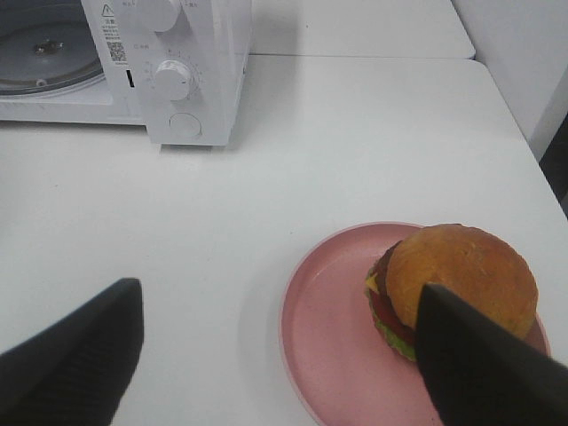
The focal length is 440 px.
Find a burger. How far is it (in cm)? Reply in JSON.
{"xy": [476, 265], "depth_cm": 28.6}
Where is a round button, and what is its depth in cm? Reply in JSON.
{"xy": [184, 124], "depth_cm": 49.9}
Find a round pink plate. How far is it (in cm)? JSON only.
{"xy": [350, 379], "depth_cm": 33.2}
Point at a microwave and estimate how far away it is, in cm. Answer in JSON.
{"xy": [158, 66], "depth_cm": 44.4}
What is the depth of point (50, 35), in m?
0.626
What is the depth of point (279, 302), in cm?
38.6
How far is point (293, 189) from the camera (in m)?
0.483
